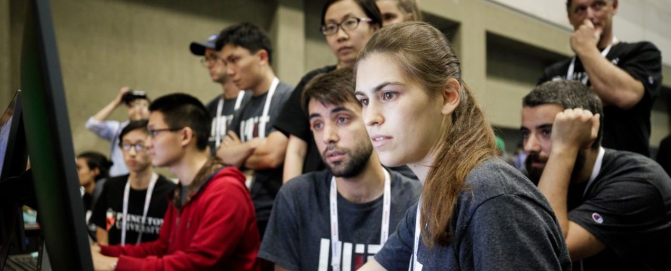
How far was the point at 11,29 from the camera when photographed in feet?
15.8

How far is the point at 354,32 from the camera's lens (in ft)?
8.27

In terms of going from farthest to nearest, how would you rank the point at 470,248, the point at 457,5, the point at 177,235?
the point at 457,5 > the point at 177,235 > the point at 470,248

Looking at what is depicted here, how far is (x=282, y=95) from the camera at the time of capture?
2.99 metres

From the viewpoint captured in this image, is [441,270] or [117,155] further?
[117,155]

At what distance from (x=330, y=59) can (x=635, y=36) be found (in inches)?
146

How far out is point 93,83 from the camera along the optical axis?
5.37 metres

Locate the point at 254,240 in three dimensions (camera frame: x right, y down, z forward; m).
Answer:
(-0.36, 0.46, 2.37)

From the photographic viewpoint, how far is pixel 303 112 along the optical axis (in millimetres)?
2500

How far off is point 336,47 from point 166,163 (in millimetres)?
1088

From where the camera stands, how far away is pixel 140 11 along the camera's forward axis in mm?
5652

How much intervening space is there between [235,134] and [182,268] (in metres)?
0.97

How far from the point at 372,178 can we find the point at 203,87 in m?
4.56

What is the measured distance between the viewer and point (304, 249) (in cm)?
198

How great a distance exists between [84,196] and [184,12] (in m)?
2.35

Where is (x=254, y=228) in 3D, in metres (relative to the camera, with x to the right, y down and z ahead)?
(-0.36, 0.41, 2.38)

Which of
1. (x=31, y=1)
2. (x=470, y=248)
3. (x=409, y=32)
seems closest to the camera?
(x=31, y=1)

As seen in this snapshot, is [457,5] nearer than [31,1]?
No

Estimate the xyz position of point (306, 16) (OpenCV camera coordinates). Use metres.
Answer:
(-0.38, -1.53, 6.86)

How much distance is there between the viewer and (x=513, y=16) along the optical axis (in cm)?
864

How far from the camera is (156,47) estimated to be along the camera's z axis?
581cm

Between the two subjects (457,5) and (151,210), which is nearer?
(151,210)

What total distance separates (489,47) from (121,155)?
21.9 ft
